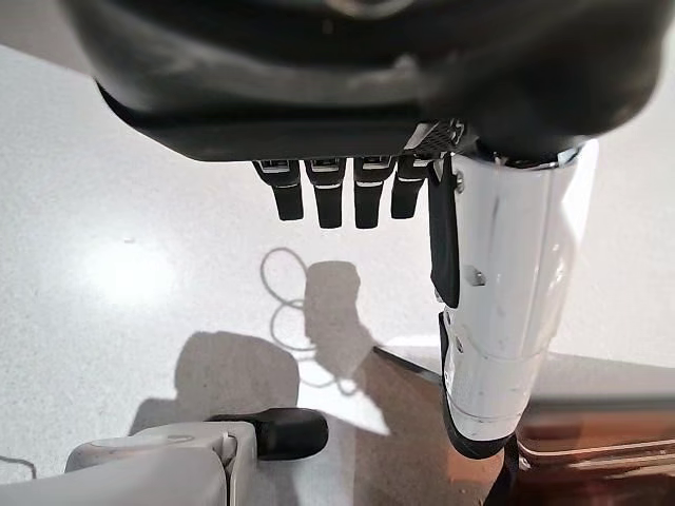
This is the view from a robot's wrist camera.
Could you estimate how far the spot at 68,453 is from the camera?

44.6 centimeters or so.

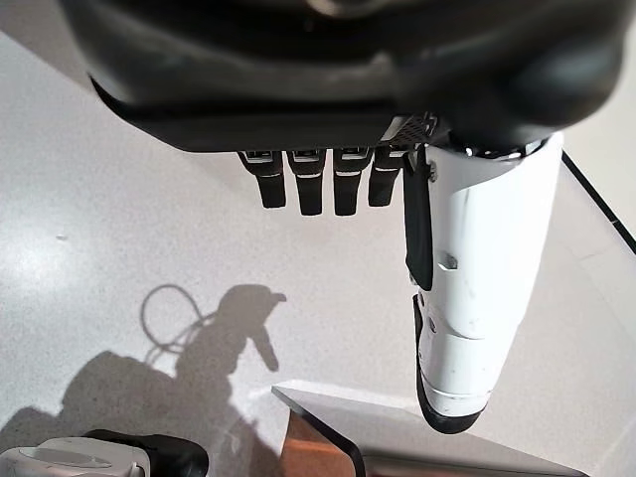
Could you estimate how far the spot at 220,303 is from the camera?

58.1 centimeters or so.

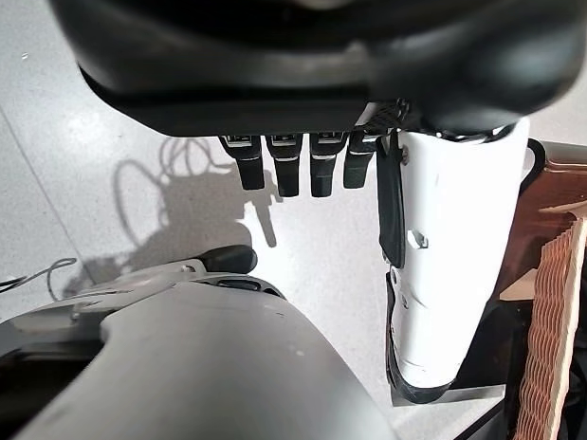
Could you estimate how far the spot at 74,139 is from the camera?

58.3 centimeters or so.

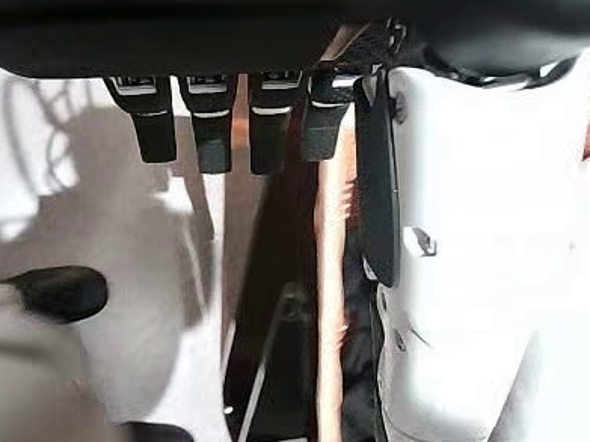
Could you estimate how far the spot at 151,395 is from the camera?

57.4 centimeters or so.

